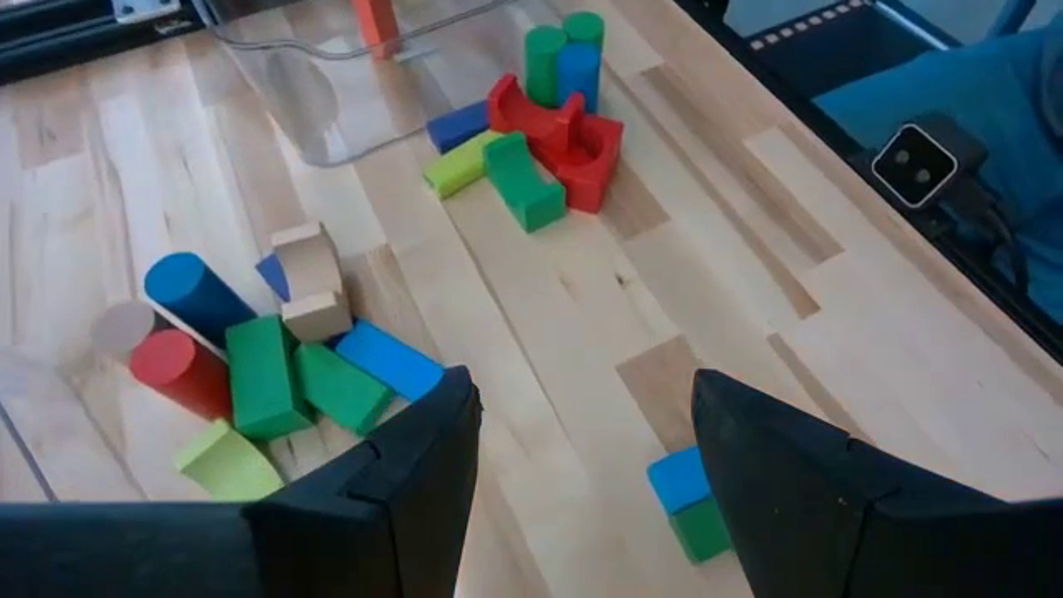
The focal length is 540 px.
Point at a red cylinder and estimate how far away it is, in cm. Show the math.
Location: (175, 366)
Edges: (174, 399), (204, 347)
Size in the image = √((204 - 174)² + (399 - 347)²) = 60 px
Real size ≈ 2.8 cm
Distance = focal length · real size / size in the image = 540 · 2.8 / 60 = 25.2 cm
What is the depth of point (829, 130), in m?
0.41
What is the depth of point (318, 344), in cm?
30.7
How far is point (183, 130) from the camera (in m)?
0.41
